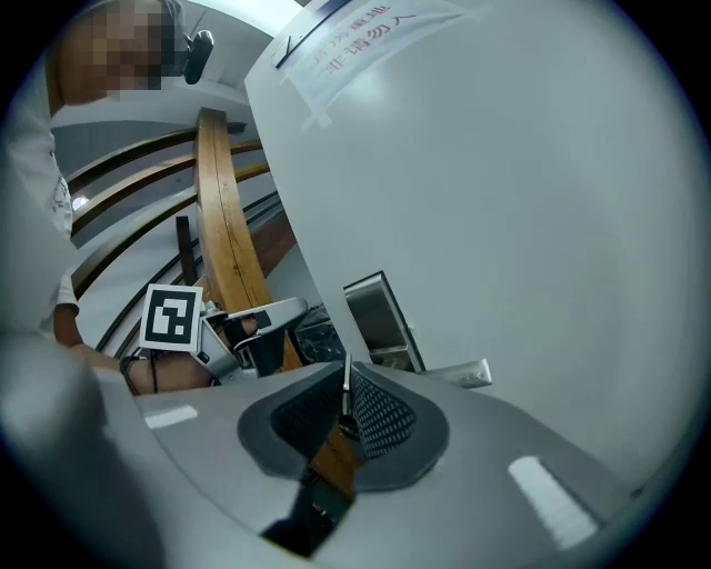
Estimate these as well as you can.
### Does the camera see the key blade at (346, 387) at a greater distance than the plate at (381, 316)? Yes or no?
No.

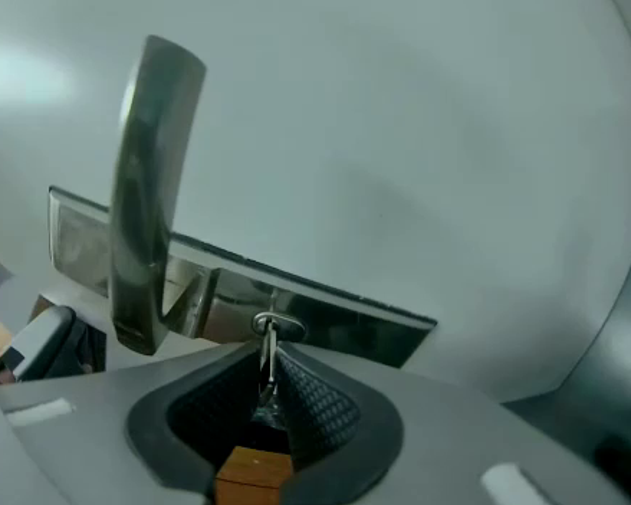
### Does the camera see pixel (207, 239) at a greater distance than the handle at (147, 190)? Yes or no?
Yes.

